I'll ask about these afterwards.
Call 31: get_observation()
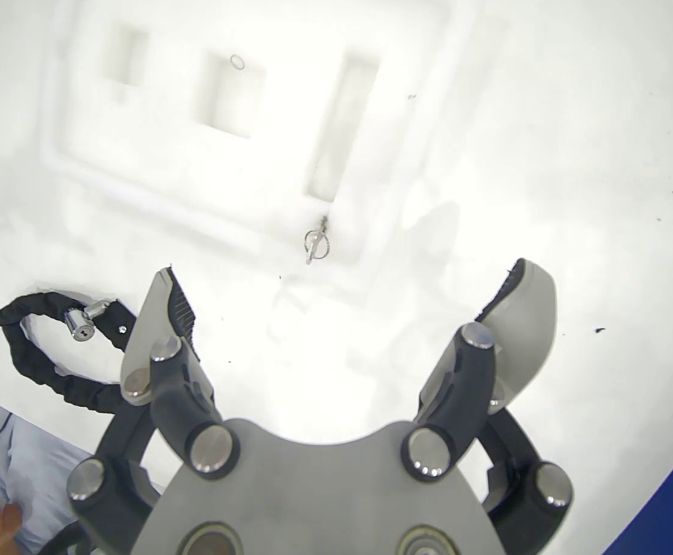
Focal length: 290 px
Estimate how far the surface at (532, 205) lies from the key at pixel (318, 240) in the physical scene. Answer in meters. 0.161
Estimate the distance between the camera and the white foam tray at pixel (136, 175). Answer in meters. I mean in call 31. 0.210
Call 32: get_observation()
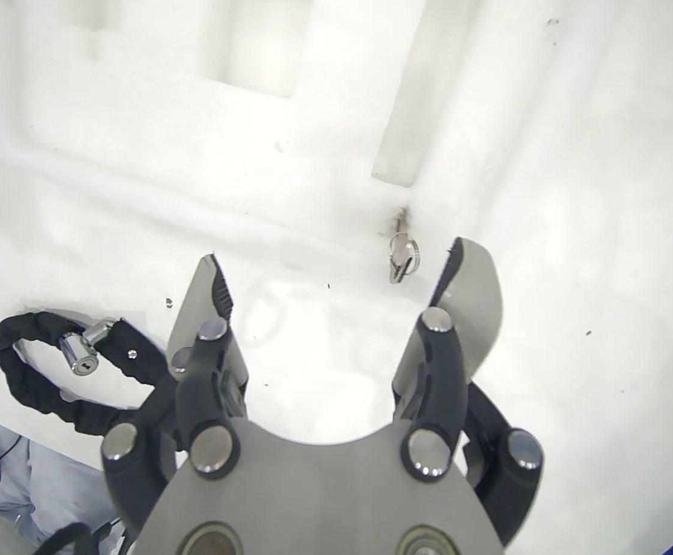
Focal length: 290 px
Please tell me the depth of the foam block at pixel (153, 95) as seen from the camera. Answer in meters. 0.134
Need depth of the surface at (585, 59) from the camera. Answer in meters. 0.098
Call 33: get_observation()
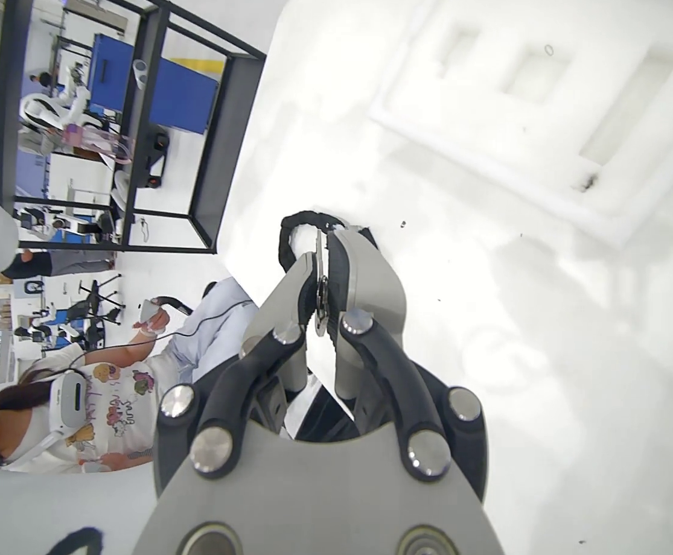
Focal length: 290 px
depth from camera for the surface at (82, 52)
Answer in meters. 2.935
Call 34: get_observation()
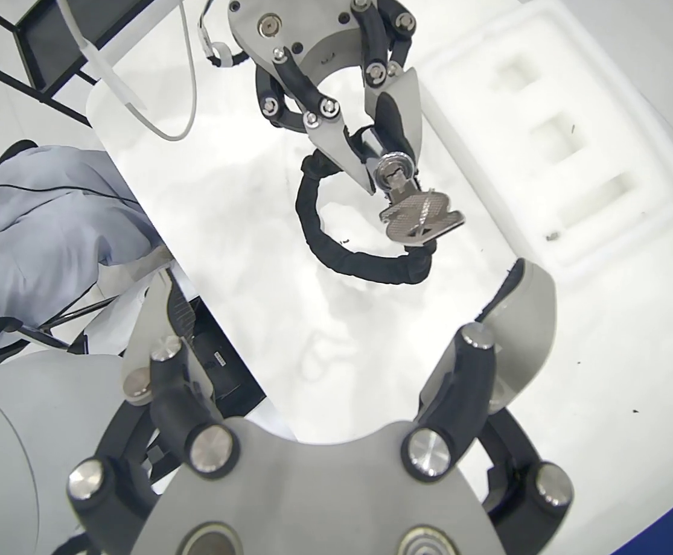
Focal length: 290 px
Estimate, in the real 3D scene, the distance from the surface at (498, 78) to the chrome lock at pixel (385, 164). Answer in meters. 0.311
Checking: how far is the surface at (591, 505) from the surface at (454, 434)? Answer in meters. 0.464
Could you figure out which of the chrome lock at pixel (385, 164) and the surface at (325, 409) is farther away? surface at (325, 409)
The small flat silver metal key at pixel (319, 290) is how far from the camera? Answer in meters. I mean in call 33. 0.120
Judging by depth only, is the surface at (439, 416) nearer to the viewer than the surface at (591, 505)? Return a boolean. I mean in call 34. True
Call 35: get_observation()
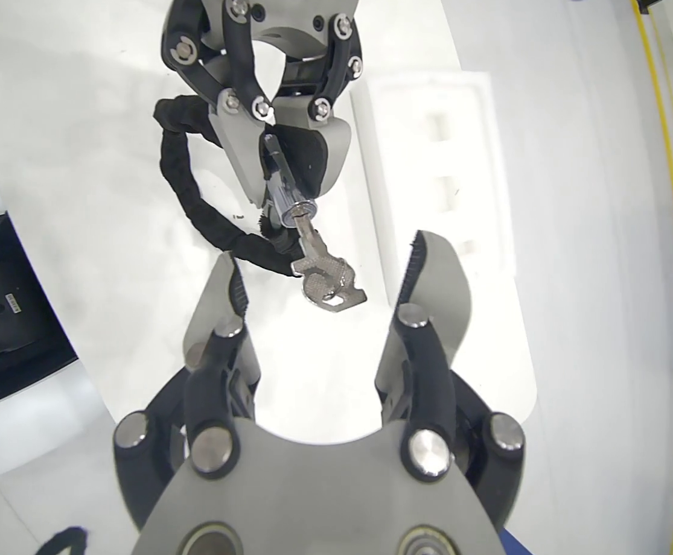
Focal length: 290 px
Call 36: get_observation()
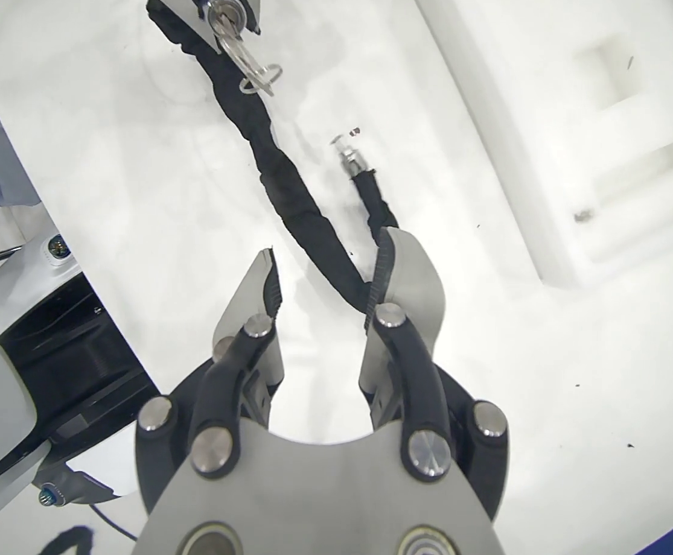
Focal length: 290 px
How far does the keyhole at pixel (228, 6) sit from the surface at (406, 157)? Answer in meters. 0.164
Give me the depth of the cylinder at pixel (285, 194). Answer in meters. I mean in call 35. 0.137
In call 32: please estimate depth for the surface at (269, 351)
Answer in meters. 0.234
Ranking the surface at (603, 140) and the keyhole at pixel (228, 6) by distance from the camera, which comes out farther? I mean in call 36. surface at (603, 140)
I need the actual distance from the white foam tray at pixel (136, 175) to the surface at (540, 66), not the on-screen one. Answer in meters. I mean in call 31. 0.303
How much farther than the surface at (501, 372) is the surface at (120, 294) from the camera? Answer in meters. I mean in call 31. 0.212
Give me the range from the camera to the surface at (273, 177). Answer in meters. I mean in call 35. 0.139
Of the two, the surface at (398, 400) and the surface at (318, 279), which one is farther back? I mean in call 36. surface at (318, 279)
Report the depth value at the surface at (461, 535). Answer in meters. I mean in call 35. 0.050
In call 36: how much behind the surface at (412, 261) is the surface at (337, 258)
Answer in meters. 0.145
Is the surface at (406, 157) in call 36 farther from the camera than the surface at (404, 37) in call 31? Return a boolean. True
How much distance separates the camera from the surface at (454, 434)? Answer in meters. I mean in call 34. 0.065
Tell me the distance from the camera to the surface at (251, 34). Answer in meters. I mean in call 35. 0.093
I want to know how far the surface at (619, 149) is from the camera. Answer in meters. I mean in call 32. 0.139
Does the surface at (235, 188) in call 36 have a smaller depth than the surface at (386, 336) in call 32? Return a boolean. False
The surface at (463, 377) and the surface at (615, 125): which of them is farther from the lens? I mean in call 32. surface at (615, 125)
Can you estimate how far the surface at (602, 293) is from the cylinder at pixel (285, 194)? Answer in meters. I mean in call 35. 2.101
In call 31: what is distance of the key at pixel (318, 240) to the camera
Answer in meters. 0.207
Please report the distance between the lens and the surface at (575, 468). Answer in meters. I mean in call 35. 1.695
